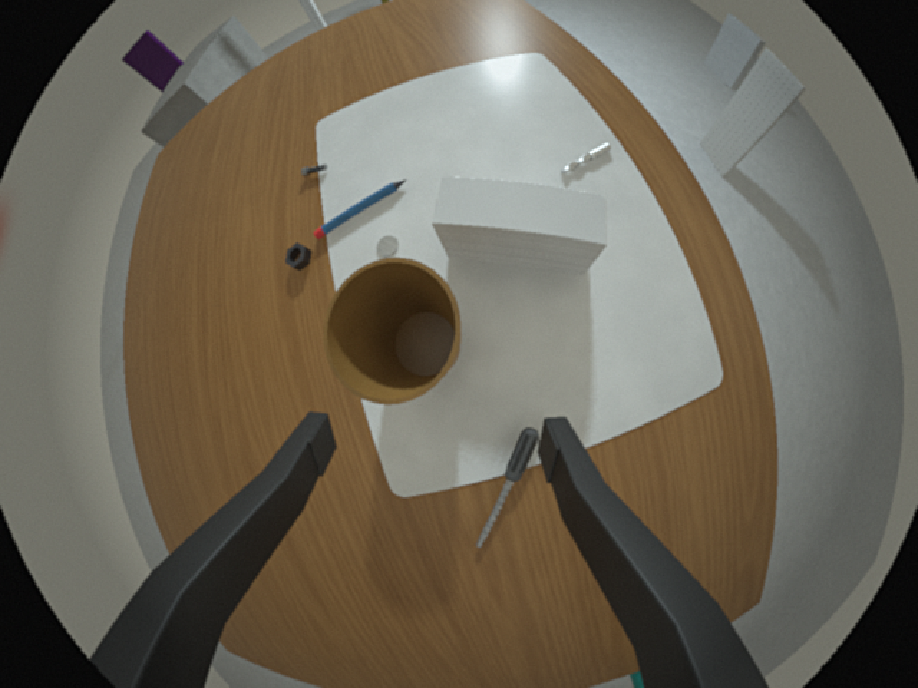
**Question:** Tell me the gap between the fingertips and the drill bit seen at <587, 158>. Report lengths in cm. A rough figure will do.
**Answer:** 30 cm.

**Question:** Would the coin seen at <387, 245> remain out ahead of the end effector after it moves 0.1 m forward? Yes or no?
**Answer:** Yes.

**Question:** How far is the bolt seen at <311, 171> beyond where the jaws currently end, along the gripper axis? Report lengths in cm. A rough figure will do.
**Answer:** 28 cm.

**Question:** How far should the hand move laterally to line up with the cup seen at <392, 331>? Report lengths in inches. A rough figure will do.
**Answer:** Left 2 in.

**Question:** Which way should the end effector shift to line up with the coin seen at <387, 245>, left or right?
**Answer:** Left.

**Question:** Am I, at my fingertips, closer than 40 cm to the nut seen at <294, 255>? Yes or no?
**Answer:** Yes.

